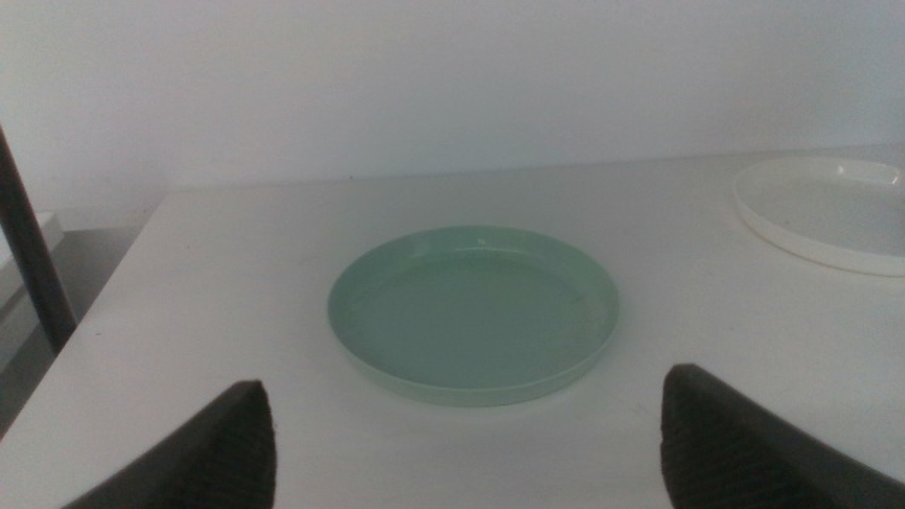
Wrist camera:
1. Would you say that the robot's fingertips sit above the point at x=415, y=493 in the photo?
Yes.
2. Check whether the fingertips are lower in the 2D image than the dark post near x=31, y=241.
Yes.
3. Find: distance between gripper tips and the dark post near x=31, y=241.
38.5 cm.
